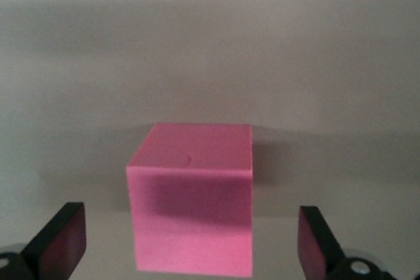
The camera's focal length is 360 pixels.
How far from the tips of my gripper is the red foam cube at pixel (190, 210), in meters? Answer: 0.006 meters
